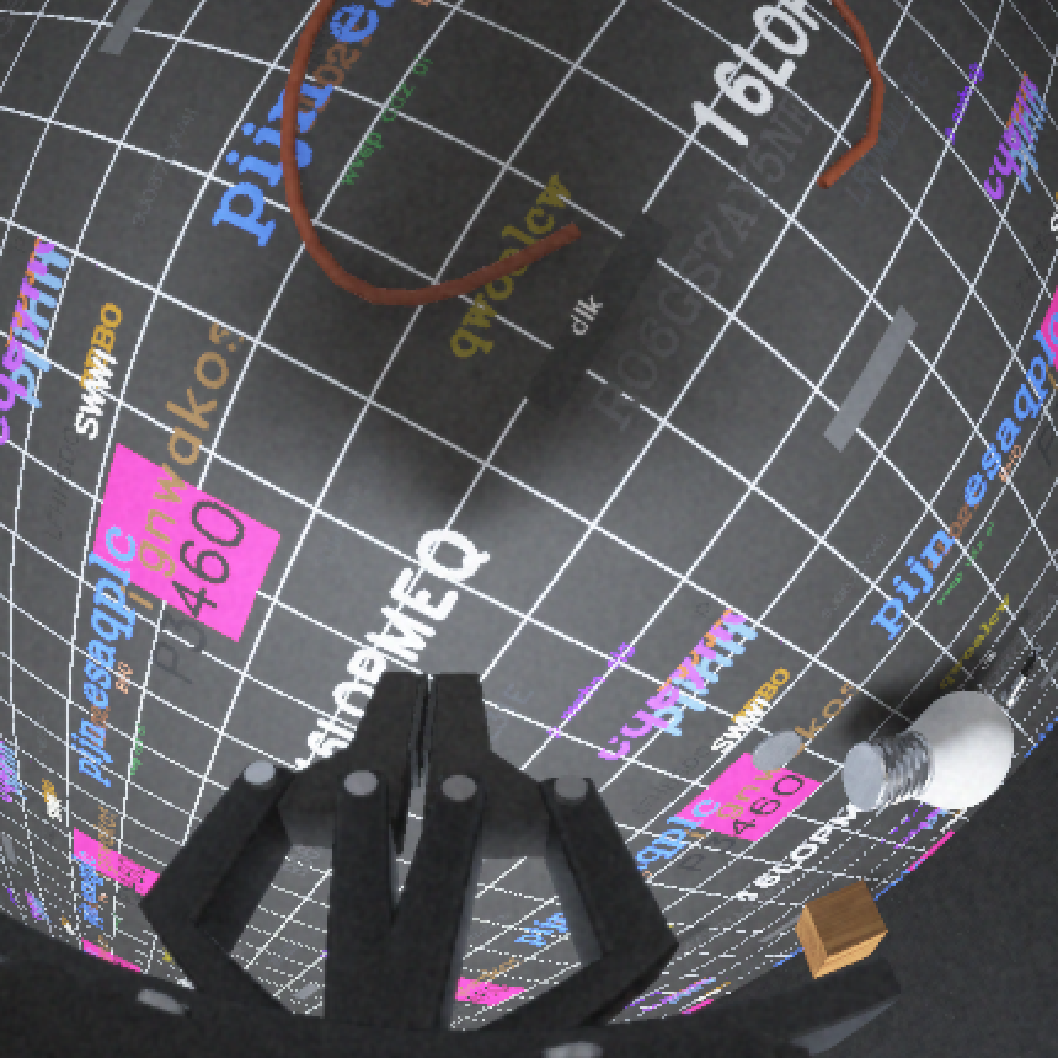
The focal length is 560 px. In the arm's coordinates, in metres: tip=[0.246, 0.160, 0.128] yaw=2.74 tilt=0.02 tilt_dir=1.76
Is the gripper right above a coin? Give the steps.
Coin: pixel (776, 749)
Where the gripper would land: (444, 578)
Gap right in the image ≈ 0.114 m
Gap up in the image ≈ -0.071 m
Image right, in the arm's axes = (cos(yaw), sin(yaw)) = (cos(2.74), sin(2.74)) = (-0.920, 0.391)
Image up, in the arm's axes = (-sin(yaw), cos(yaw)) = (-0.391, -0.920)
Move = gap right · image right + gap up · image up = 0.114 · (-0.920, 0.391) + (-0.071) · (-0.391, -0.920) = (-0.077, 0.110) m
Target = tip + move = (0.246, 0.160) + (-0.077, 0.110) = (0.169, 0.270) m
Distance to move = √((-0.077)² + 0.110²) = 0.134 m
Lined up (within 0.02 m)? 0.134 ≥ 0.02, so no
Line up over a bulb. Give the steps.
Bulb: pixel (936, 756)
Where the gripper would land: (444, 578)
Gap right in the image ≈ 0.167 m
Gap up in the image ≈ -0.059 m
Image right, in the arm's axes = (cos(yaw), sin(yaw)) = (cos(2.74), sin(2.74)) = (-0.920, 0.391)
Image up, in the arm's axes = (-sin(yaw), cos(yaw)) = (-0.391, -0.920)
Move = gap right · image right + gap up · image up = 0.167 · (-0.920, 0.391) + (-0.059) · (-0.391, -0.920) = (-0.131, 0.120) m
Target = tip + move = (0.246, 0.160) + (-0.131, 0.120) = (0.115, 0.280) m
Distance to move = √((-0.131)² + 0.120²) = 0.178 m
Already lined up (within 0.02 m)? 0.178 ≥ 0.02, so no
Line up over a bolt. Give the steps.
Bolt: pixel (1010, 692)
Where the gripper would land: (444, 578)
Gap right in the image ≈ 0.250 m
Gap up in the image ≈ -0.065 m
Image right, in the arm's axes = (cos(yaw), sin(yaw)) = (cos(2.74), sin(2.74)) = (-0.920, 0.391)
Image up, in the arm's axes = (-sin(yaw), cos(yaw)) = (-0.391, -0.920)
Move = gap right · image right + gap up · image up = 0.250 · (-0.920, 0.391) + (-0.065) · (-0.391, -0.920) = (-0.205, 0.158) m
Target = tip + move = (0.246, 0.160) + (-0.205, 0.158) = (0.041, 0.318) m
Distance to move = √((-0.205)² + 0.158²) = 0.259 m
Already lined up (within 0.02 m)? 0.259 ≥ 0.02, so no
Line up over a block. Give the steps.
Block: pixel (840, 928)
Where the gripper would land: (444, 578)
Gap right in the image ≈ 0.206 m
Gap up in the image ≈ -0.214 m
Image right, in the arm's axes = (cos(yaw), sin(yaw)) = (cos(2.74), sin(2.74)) = (-0.920, 0.391)
Image up, in the arm's axes = (-sin(yaw), cos(yaw)) = (-0.391, -0.920)
Move = gap right · image right + gap up · image up = 0.206 · (-0.920, 0.391) + (-0.214) · (-0.391, -0.920) = (-0.106, 0.277) m
Target = tip + move = (0.246, 0.160) + (-0.106, 0.277) = (0.140, 0.437) m
Distance to move = √((-0.106)² + 0.277²) = 0.297 m
Already lined up (within 0.02 m)? 0.297 ≥ 0.02, so no
